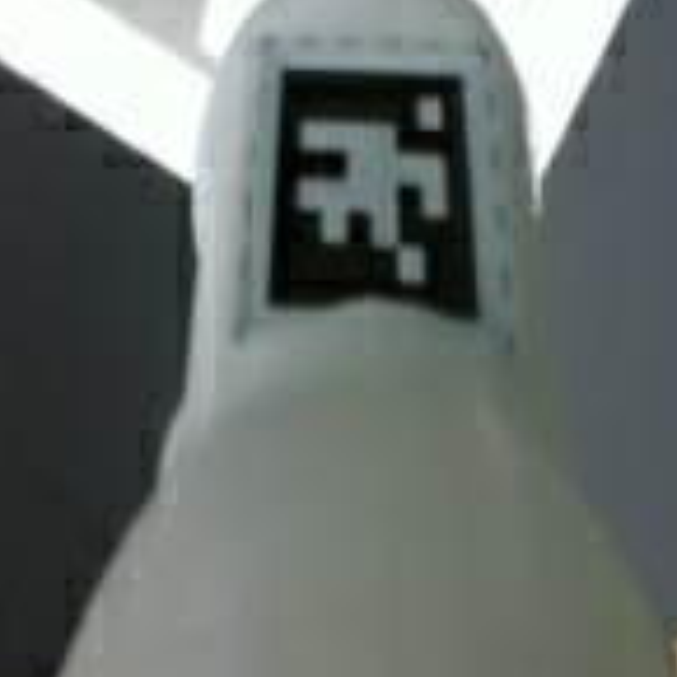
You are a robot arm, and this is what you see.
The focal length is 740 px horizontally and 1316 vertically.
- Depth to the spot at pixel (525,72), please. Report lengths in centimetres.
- 18.9 centimetres
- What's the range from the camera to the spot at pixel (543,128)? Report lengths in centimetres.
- 19.5 centimetres
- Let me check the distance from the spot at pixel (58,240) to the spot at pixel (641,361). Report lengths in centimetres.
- 21.1 centimetres
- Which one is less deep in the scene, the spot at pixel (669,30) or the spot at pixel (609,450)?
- the spot at pixel (669,30)
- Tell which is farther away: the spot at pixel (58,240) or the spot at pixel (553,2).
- the spot at pixel (58,240)
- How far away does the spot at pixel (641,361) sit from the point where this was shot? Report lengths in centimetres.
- 27.5 centimetres
